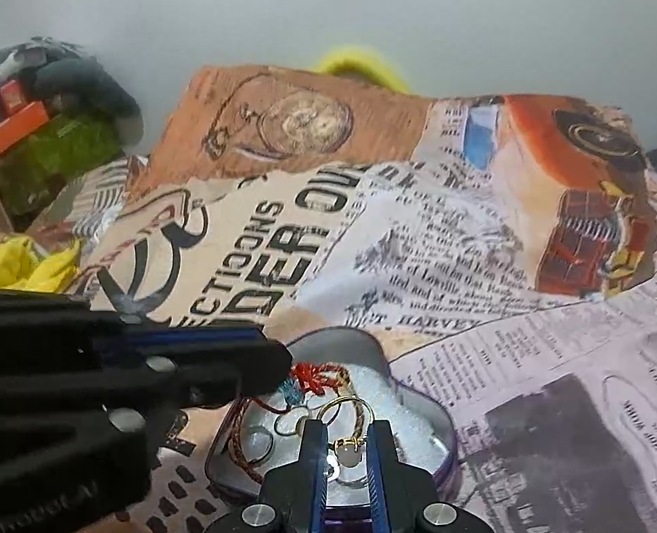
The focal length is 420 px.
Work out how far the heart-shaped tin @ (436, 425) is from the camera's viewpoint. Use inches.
5.9in
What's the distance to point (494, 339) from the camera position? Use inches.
8.5in
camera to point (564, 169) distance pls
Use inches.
18.4in
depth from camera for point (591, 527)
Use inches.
4.7in
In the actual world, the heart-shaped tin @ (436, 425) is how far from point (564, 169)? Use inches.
17.8in
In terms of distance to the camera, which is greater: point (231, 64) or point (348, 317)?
point (231, 64)
